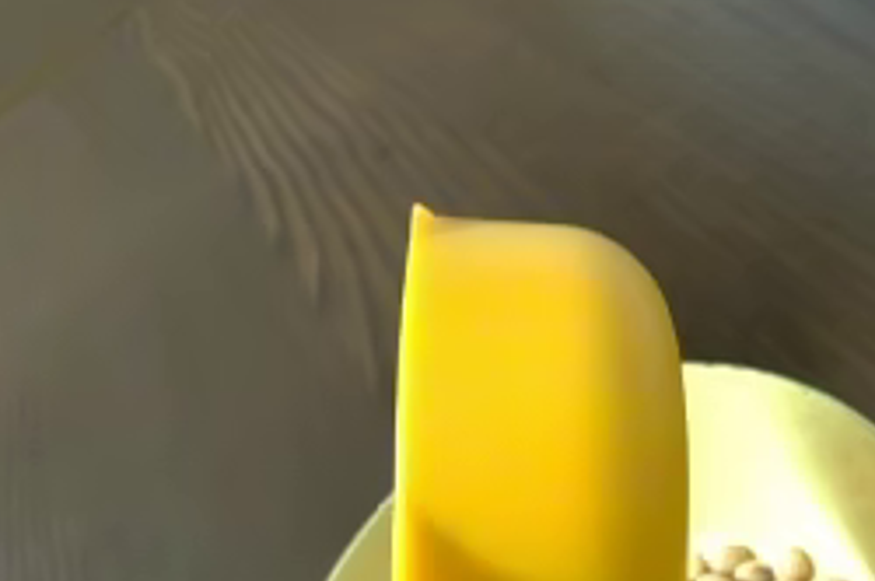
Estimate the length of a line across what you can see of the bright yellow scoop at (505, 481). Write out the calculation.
Actual span: about 3.0 cm
Endpoints: (398, 478), (688, 488)
Span in the image = sqrt((688 - 398)^2 + (488 - 478)^2) = 290 px
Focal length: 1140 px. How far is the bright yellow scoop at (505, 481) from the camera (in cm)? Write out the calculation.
Depth = focal length * actual span / span in the image = 1140 * 3.0 / 290 = 11.8 cm
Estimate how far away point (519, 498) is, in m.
0.107
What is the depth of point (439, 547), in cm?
10.6
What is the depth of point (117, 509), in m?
0.435
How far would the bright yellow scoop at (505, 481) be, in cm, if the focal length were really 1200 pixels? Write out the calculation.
Depth = focal length * actual span / span in the image = 1200 * 3.0 / 290 = 12.4 cm
